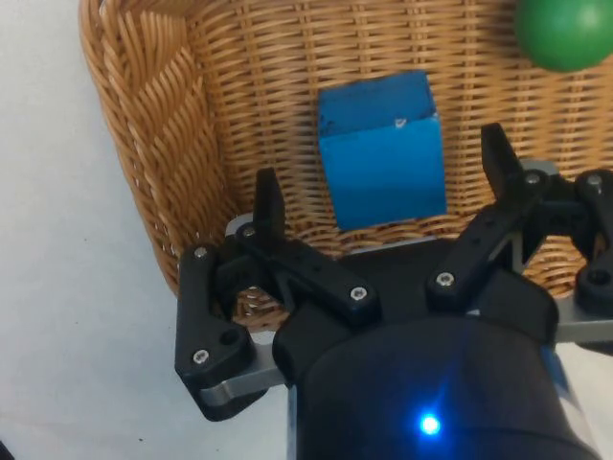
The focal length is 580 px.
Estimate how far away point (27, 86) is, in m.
0.299
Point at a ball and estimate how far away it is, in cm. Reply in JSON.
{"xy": [565, 29], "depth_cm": 22.3}
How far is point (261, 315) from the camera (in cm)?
30.9
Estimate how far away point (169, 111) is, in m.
0.260
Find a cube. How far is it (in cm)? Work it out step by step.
Pixel: (382, 148)
Opposite edges: (322, 163), (442, 139)
Span in pixels = sqrt((442 - 322)^2 + (163 - 139)^2) = 122 px
Real span: about 4.7 cm
Distance from the camera = focal length * real span / span in pixels = 580 * 4.7 / 122 = 22.3 cm
